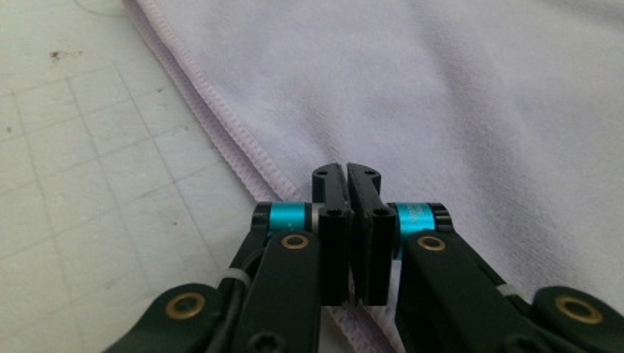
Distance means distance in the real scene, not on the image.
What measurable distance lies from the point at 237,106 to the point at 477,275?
0.321ft

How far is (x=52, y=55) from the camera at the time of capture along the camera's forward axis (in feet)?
0.471

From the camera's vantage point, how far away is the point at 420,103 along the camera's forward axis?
0.467 feet

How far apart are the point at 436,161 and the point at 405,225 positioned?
0.051 metres

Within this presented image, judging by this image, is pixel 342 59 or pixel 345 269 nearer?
pixel 345 269

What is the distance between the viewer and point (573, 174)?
0.409 ft

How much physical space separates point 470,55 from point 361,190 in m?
0.121

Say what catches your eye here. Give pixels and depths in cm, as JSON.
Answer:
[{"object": "towel", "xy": [442, 88], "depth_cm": 15.1}]

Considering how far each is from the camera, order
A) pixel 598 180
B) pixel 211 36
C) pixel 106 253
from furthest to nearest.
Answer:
pixel 211 36
pixel 598 180
pixel 106 253

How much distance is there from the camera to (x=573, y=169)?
12.7 cm

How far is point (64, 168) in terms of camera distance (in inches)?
4.50

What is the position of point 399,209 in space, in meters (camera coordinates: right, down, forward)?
(0.022, 0.008, 0.082)

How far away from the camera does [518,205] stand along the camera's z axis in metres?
0.107

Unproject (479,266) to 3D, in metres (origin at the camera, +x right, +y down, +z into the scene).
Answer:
(0.035, 0.019, 0.066)

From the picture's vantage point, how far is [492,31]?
18.7cm

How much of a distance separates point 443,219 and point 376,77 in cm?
9.2

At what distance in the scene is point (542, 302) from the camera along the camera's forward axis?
0.181ft

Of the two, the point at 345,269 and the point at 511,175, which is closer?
the point at 345,269
